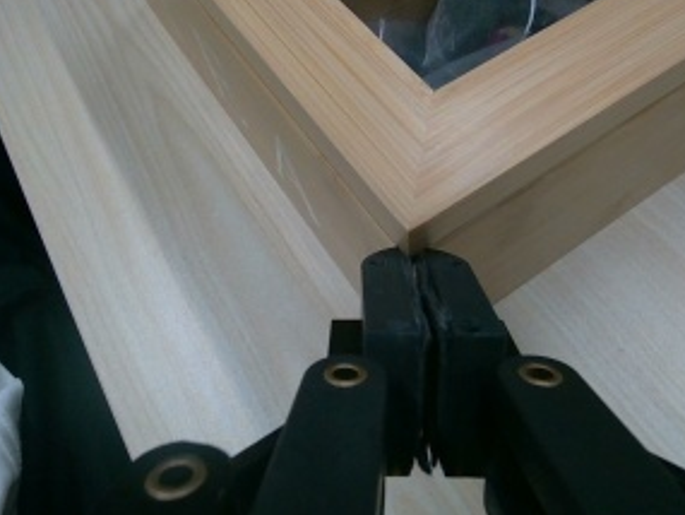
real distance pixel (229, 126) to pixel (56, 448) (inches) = 6
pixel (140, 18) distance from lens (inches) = 10
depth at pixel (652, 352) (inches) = 6
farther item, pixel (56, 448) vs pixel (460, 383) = pixel (56, 448)
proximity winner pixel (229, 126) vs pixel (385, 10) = pixel (385, 10)
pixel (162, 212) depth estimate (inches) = 8
